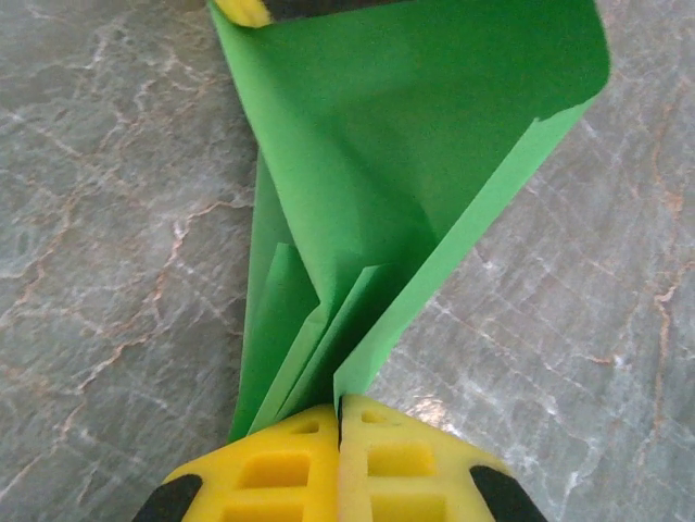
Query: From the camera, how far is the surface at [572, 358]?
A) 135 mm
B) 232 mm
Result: A) 135 mm
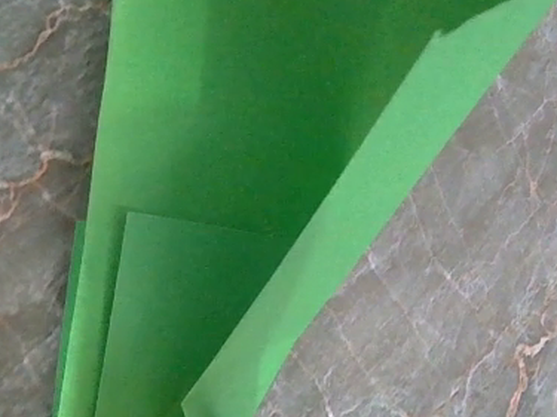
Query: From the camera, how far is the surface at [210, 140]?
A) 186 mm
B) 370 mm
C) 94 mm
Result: C) 94 mm
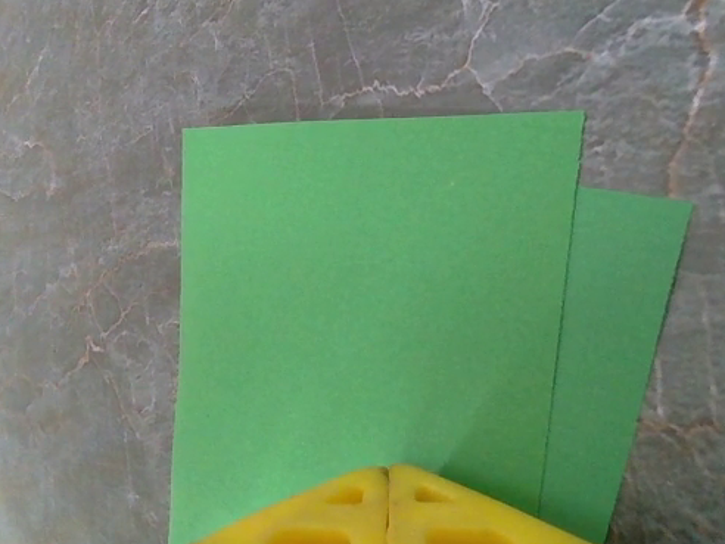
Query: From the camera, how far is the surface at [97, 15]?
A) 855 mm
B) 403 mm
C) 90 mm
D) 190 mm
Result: D) 190 mm
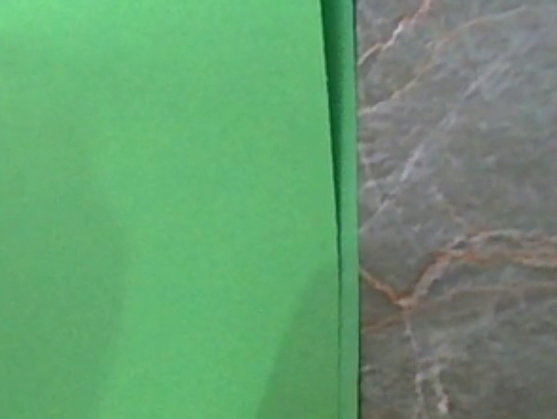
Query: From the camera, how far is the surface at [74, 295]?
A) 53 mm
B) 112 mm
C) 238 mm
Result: B) 112 mm
